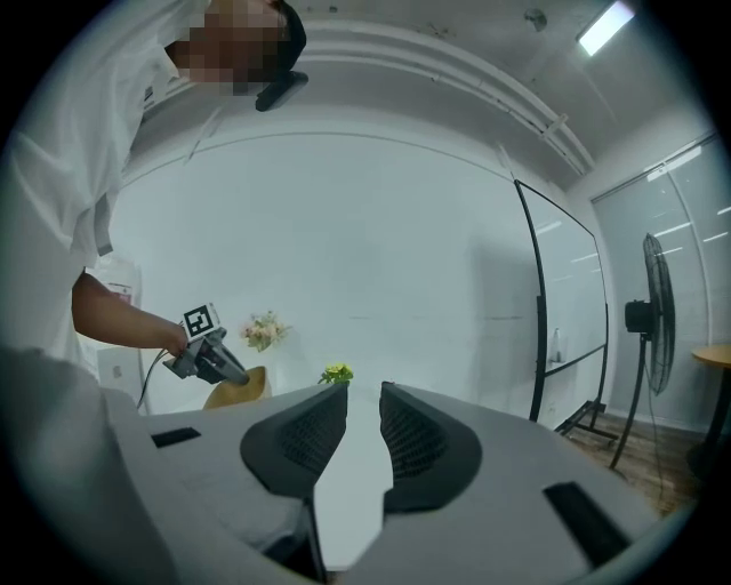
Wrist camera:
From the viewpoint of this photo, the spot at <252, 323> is 20.7 in away.
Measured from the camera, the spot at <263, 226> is 28.2 in away.
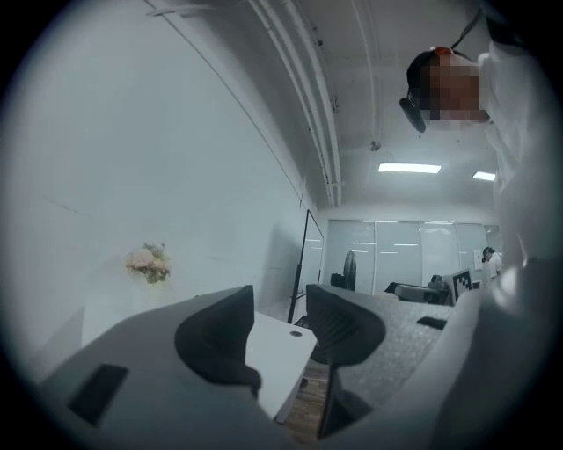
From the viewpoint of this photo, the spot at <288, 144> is 68.3 in away.
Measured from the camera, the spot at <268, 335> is 21.1 in away.
